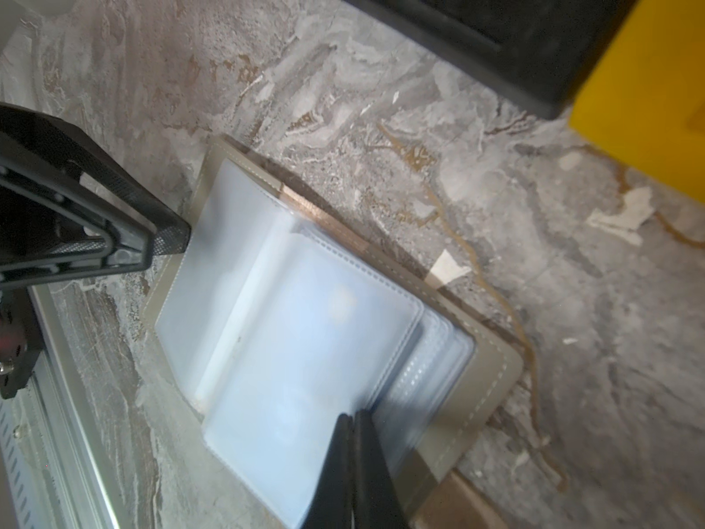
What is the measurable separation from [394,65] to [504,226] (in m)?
0.07

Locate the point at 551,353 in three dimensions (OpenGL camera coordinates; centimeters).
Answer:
(5.5, -2.3, -8.2)

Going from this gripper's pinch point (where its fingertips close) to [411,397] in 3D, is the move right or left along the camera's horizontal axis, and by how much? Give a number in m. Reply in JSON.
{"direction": "right", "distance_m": 0.020}

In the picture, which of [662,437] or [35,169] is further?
[35,169]

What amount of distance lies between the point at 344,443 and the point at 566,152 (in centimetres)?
9.6

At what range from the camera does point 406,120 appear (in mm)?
104

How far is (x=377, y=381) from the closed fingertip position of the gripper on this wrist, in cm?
1.6

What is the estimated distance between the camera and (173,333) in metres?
0.15

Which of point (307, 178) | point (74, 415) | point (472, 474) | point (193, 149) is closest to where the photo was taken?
point (472, 474)

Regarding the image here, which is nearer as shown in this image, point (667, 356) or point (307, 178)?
point (667, 356)

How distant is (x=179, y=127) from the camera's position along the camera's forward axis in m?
0.17

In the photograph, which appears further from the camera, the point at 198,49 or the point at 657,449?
the point at 198,49

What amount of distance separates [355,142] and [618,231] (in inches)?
3.34

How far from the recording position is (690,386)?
70 mm

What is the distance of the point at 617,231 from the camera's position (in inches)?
3.02

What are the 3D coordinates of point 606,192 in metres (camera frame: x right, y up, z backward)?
(0.067, 0.018, -0.078)

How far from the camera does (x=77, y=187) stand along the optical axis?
0.348ft

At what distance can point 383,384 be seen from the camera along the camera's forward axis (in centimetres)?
9.6

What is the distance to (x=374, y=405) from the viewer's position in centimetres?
9.7

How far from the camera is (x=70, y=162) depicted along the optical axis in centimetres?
13.6

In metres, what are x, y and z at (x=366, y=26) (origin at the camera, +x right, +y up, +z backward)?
(0.005, 0.086, -0.112)

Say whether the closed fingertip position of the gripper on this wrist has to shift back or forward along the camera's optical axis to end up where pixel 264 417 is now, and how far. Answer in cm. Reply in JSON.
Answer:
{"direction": "forward", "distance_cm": 2.1}

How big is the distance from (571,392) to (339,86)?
0.406ft

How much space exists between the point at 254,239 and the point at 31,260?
0.08 meters

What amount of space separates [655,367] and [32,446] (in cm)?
38.8

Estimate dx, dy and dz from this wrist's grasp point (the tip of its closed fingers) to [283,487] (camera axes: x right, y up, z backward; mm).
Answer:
(-24, -29, -16)

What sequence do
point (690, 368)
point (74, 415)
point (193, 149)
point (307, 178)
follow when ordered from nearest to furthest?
1. point (690, 368)
2. point (307, 178)
3. point (193, 149)
4. point (74, 415)
